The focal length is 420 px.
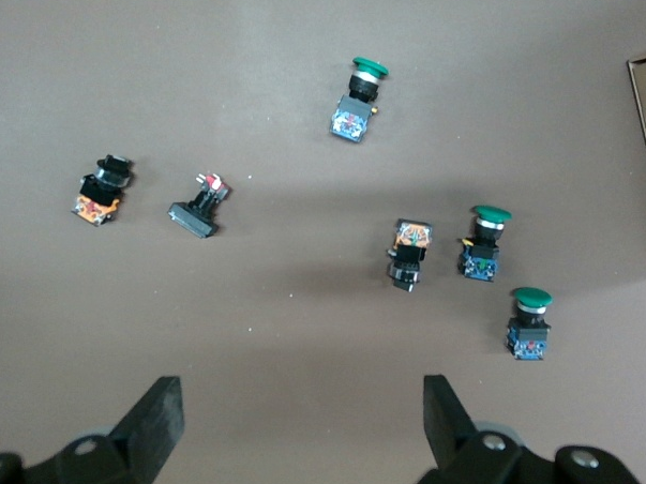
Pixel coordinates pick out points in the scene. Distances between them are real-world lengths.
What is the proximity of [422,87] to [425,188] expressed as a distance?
107 mm

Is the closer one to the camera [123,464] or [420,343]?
[123,464]

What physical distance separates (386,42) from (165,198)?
29.3 cm

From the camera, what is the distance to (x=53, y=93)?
44.9 centimetres

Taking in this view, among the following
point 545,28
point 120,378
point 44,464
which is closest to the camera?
point 44,464

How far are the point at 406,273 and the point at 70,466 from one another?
0.381 metres

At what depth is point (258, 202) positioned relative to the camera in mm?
467

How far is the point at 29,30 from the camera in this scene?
0.434 metres

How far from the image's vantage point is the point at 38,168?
0.469m

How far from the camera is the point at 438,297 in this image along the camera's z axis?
484 millimetres

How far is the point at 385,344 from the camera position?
19.76 inches

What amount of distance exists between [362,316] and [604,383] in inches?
12.28

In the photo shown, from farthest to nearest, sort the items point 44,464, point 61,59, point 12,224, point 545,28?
point 12,224 > point 61,59 > point 545,28 > point 44,464

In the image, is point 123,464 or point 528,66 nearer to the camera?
point 123,464

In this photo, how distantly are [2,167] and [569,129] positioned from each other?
24.72 inches

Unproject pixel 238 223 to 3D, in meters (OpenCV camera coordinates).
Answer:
(-0.096, -0.021, 0.474)

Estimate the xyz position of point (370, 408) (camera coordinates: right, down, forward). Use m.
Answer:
(0.060, 0.212, 0.524)

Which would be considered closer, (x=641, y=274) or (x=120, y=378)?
(x=641, y=274)

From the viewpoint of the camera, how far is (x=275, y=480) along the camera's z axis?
557 mm

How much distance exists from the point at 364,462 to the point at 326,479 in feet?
0.193

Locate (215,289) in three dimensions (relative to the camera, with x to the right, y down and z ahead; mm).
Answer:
(-128, 57, 494)

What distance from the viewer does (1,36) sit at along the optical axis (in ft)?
1.434

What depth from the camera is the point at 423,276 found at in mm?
479
